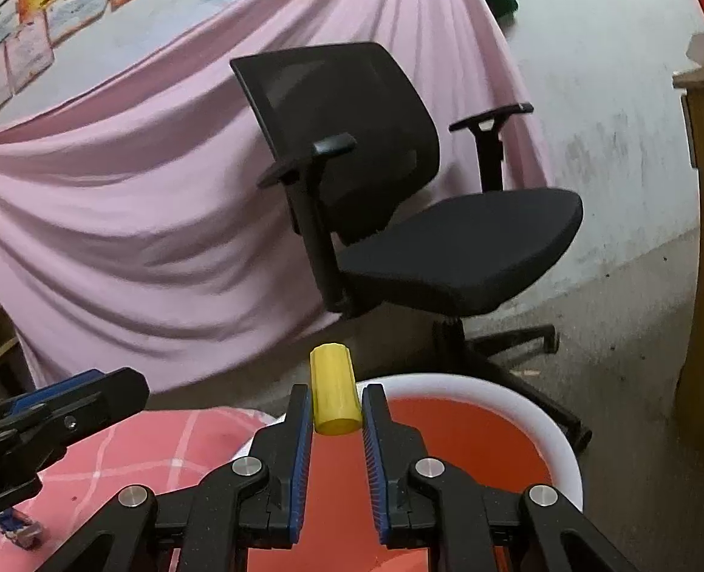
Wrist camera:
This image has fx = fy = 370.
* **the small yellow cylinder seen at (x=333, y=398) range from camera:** 11.2 cm
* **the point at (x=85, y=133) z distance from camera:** 80.0 cm
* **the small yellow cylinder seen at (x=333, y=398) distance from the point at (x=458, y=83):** 104.7 cm
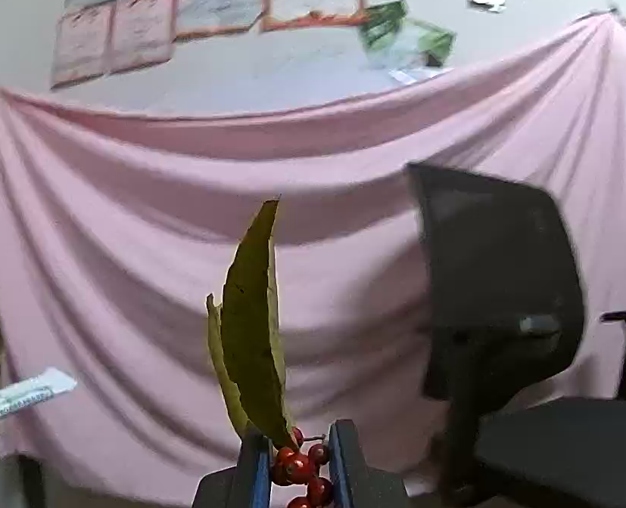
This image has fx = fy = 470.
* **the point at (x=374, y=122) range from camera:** 105.4 cm
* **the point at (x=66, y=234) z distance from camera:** 104.9 cm
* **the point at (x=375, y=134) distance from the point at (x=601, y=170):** 58.0 cm
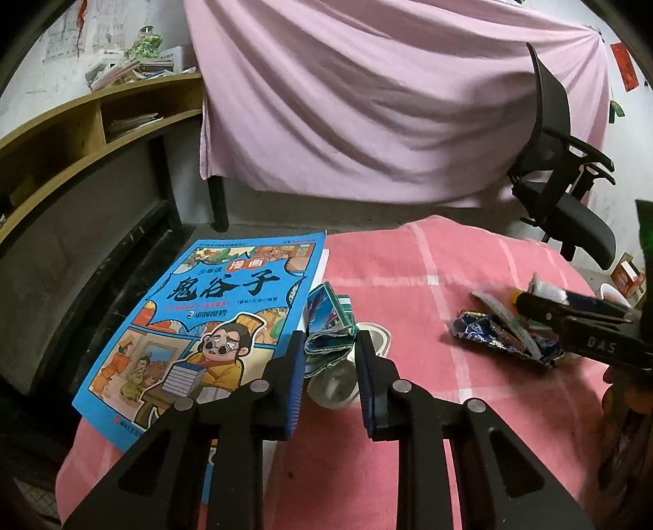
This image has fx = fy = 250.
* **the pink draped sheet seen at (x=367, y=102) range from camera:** 66.3 cm
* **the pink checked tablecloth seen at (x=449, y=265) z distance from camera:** 20.2 cm
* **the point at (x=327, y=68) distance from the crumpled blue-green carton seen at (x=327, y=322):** 81.3 cm
